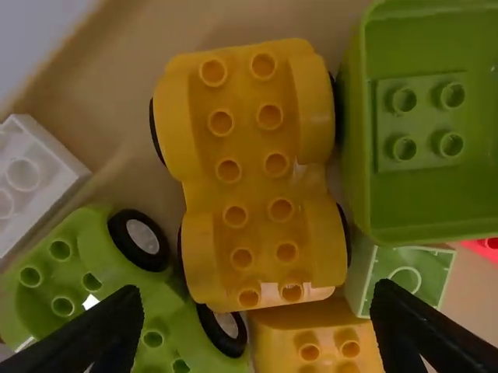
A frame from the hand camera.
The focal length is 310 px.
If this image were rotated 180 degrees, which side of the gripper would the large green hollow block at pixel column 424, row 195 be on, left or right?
Left.

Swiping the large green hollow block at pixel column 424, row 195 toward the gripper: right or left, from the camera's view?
Left.

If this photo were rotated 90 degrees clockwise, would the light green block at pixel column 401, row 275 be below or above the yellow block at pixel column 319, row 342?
Below.

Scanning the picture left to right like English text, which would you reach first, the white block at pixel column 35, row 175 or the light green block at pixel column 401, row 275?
The white block.

